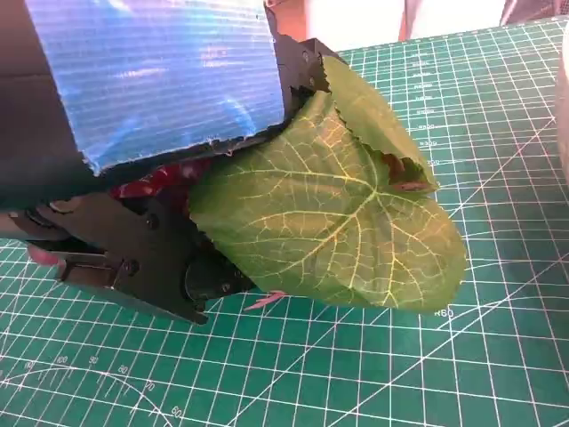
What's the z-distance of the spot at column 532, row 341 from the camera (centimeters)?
11.1
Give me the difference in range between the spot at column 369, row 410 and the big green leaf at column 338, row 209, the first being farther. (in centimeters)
2.4
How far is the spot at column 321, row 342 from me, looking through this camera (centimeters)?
12.7
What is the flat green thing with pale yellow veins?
A leaf, probably artificial.
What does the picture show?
A black robotic gripper with blue tape on it is by some artificial-looking green leaves over a green cutting mat marked with a white grid.
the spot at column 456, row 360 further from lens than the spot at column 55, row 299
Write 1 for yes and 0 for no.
0
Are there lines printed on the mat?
Yes, white grid lines.
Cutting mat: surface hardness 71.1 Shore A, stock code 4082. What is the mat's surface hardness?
71.1 Shore A
